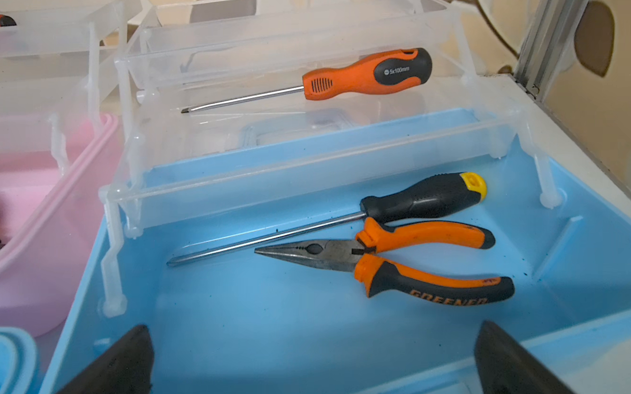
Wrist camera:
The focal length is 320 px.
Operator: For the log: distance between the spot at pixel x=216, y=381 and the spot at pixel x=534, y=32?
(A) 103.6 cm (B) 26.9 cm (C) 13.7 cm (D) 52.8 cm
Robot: (D) 52.8 cm
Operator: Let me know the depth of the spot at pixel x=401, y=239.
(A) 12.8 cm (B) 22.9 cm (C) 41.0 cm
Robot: (B) 22.9 cm
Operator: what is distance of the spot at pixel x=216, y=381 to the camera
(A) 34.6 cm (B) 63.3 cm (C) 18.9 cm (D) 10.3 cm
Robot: (C) 18.9 cm
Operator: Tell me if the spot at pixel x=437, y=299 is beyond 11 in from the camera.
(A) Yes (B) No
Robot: (B) No
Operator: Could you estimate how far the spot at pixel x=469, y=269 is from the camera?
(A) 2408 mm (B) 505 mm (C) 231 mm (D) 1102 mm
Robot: (C) 231 mm
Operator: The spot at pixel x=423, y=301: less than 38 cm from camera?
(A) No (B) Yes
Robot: (B) Yes
